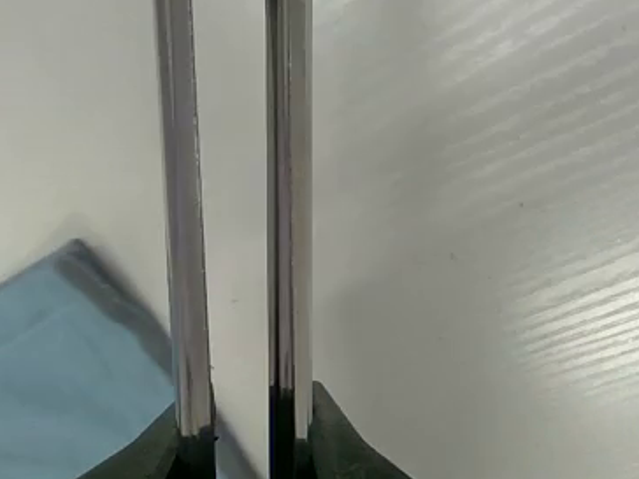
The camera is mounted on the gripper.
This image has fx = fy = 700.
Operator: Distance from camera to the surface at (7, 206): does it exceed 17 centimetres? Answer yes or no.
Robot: Yes.
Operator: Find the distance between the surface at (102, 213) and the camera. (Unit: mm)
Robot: Estimated at 236 millimetres.
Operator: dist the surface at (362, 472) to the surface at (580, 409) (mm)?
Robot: roughly 156 millimetres
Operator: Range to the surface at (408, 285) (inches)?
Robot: Its depth is about 8.8 inches.
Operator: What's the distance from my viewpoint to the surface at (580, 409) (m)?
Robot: Maybe 0.224 metres.
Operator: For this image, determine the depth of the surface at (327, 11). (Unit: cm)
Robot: The camera is 20.5 centimetres from the surface at (327, 11).
